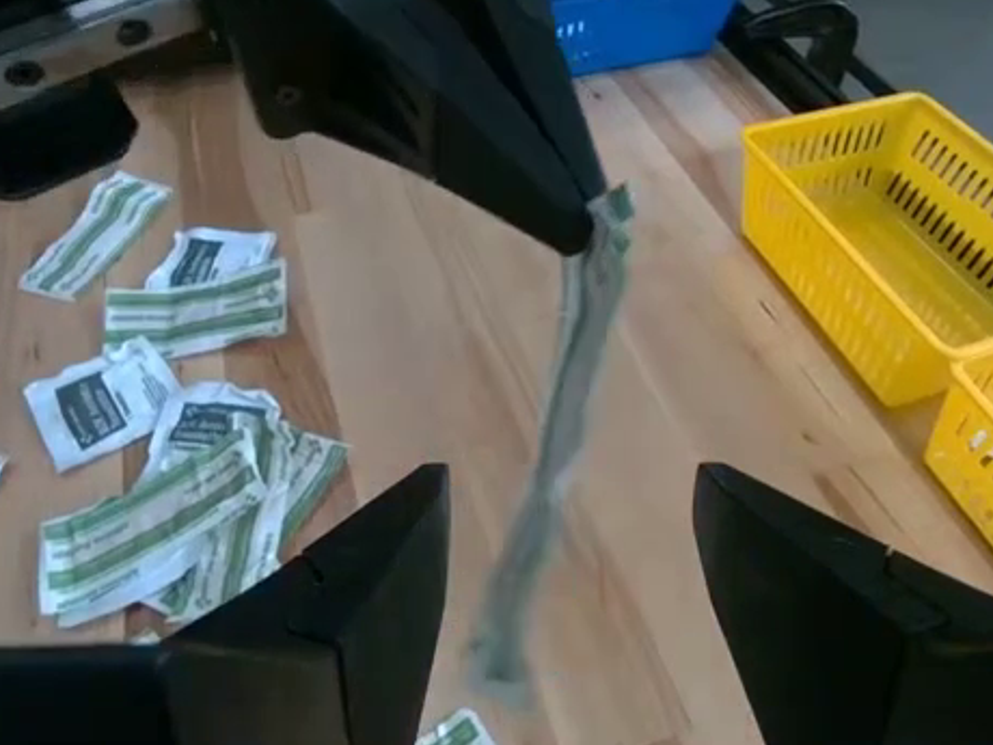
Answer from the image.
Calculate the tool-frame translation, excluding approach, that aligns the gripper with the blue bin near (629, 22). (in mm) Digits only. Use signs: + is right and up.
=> [60, 107]
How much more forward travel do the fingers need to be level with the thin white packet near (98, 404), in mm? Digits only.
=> 179
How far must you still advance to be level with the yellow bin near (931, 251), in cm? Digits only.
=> 26.7
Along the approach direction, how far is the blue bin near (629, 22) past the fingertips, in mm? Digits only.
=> 396
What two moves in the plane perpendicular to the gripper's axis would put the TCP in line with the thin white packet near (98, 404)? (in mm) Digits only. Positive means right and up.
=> [-191, -63]
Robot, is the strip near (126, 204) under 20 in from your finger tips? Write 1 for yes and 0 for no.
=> 1
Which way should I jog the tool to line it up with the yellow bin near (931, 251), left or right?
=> right
